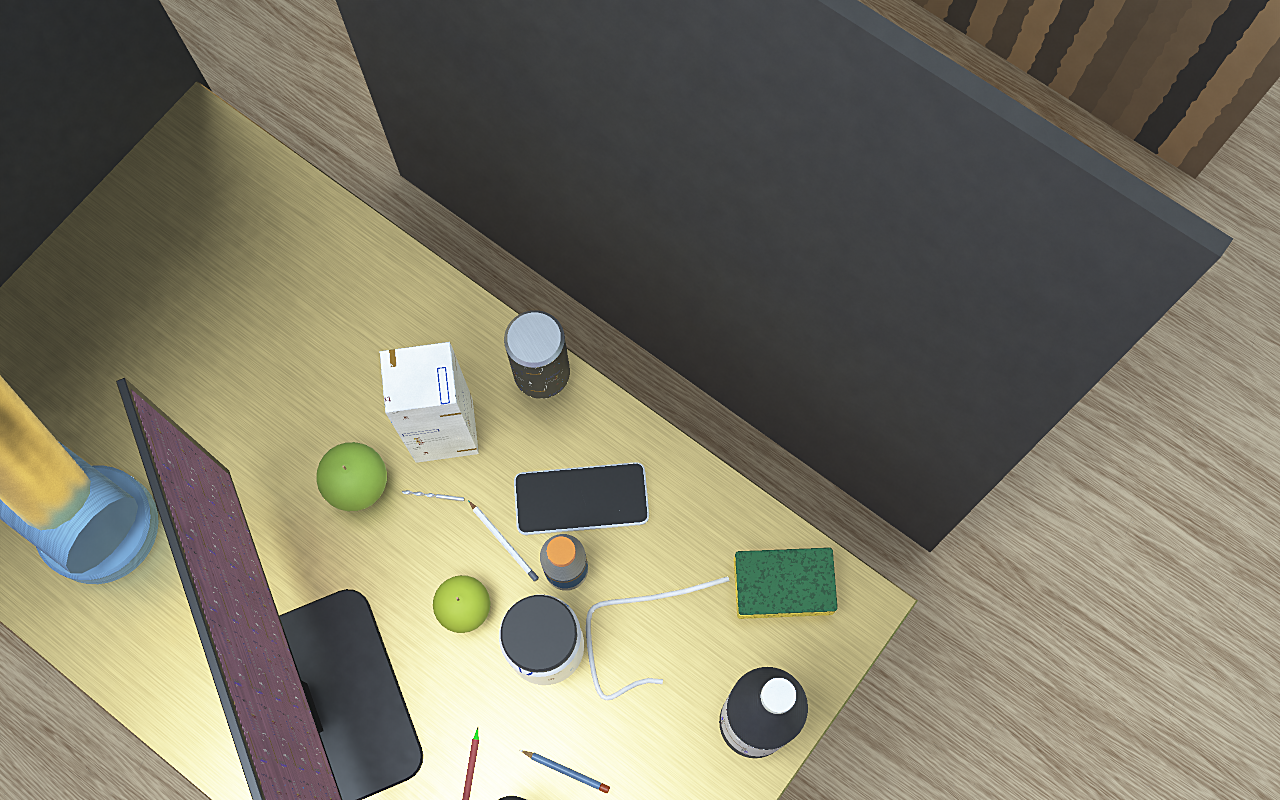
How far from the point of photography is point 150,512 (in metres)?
1.577

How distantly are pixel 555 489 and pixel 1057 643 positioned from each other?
3.359 ft

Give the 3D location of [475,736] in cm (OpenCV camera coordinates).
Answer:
(-17.7, 36.2, 152.6)

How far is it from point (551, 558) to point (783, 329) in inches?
21.90

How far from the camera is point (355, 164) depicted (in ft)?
8.170

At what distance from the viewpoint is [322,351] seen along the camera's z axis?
166.4 centimetres

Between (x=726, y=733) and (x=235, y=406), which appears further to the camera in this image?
(x=235, y=406)

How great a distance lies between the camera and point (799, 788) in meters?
2.173

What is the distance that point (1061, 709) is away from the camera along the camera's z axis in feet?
7.241

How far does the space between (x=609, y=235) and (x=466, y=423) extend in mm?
591

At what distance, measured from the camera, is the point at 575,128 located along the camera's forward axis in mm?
1781

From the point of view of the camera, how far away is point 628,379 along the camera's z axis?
2.370 m

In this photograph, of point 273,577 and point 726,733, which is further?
point 273,577

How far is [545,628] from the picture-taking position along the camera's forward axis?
57.39 inches

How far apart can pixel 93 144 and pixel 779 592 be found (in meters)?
0.956

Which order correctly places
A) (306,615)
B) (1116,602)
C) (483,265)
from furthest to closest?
1. (483,265)
2. (1116,602)
3. (306,615)

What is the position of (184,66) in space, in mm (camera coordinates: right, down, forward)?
(-556, -407, 1732)

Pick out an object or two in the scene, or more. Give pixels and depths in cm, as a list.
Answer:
- can (537, 354): 153.3 cm
- bottle (763, 712): 128.9 cm
